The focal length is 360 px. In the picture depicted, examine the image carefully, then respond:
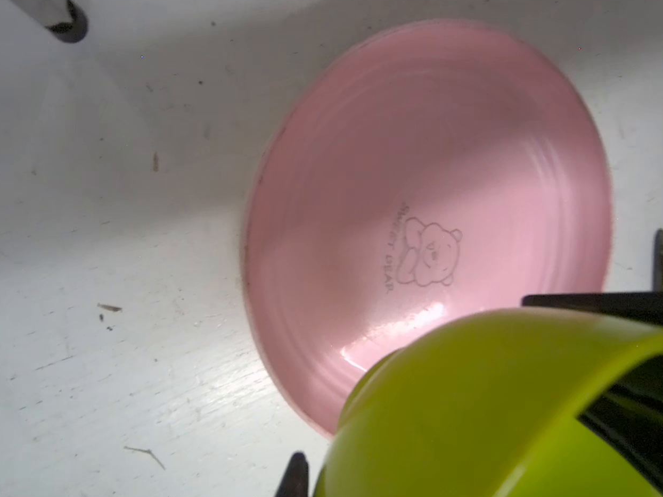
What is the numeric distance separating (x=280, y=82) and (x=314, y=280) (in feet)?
0.317

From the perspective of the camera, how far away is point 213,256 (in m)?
0.191

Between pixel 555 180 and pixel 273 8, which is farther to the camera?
pixel 555 180

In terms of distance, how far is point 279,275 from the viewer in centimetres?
16.9

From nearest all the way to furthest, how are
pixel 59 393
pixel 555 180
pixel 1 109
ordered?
1. pixel 1 109
2. pixel 59 393
3. pixel 555 180

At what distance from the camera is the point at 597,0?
0.748ft

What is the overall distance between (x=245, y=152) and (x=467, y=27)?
0.116 m

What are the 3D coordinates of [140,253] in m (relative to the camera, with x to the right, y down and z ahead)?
(-0.096, 0.003, 0.183)

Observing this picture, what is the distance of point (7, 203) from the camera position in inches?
6.55

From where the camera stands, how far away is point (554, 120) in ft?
0.615

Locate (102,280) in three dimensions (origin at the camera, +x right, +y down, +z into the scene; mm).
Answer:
(-114, 15, 180)

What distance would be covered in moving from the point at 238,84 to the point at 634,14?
0.848ft

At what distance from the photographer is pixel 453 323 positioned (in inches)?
3.30

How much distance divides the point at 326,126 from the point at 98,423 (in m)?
0.184

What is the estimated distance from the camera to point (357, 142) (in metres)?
0.176

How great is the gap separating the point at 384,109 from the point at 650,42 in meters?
0.212

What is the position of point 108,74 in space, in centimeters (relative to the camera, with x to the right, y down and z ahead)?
(-10.3, -7.5, 16.9)

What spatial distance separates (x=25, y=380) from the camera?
0.582 ft

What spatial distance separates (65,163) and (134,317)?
0.248ft

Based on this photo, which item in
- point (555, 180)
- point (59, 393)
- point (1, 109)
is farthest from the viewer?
point (555, 180)

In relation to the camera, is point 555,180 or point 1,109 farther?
point 555,180

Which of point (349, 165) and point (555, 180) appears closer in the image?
point (349, 165)

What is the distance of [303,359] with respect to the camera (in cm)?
17.7
